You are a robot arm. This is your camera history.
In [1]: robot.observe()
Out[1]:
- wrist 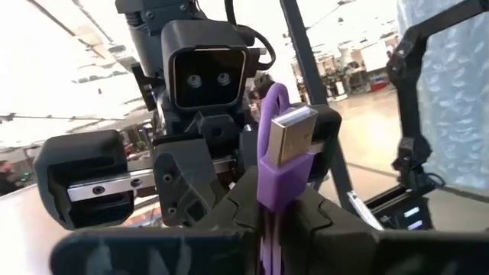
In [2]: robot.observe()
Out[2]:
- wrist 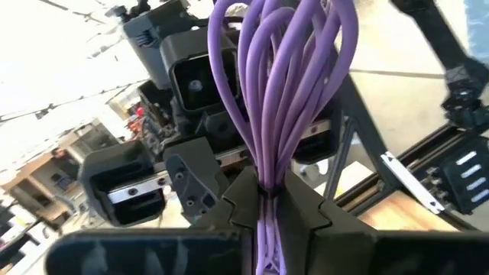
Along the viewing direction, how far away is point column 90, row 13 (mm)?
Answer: 4142 mm
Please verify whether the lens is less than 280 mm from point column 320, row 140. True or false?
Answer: True
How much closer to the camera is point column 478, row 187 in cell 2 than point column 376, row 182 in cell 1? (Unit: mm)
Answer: 2321 mm
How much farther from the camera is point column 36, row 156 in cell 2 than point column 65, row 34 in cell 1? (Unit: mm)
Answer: 666 mm
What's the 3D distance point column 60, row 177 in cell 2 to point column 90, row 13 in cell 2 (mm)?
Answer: 3152 mm
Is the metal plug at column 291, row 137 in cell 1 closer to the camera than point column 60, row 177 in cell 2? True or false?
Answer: True
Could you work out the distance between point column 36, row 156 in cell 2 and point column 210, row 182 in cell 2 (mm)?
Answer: 6008 mm
